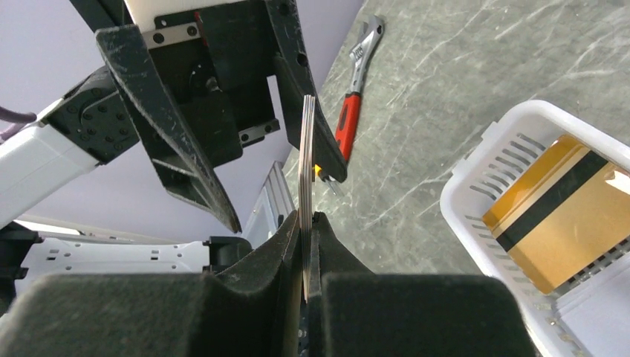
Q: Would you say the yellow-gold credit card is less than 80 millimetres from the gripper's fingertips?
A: no
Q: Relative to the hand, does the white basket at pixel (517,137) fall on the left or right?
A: right
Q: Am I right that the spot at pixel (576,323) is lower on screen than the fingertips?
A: yes
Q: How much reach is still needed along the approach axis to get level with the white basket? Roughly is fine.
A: 90 millimetres
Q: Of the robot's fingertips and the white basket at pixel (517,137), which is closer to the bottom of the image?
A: the robot's fingertips
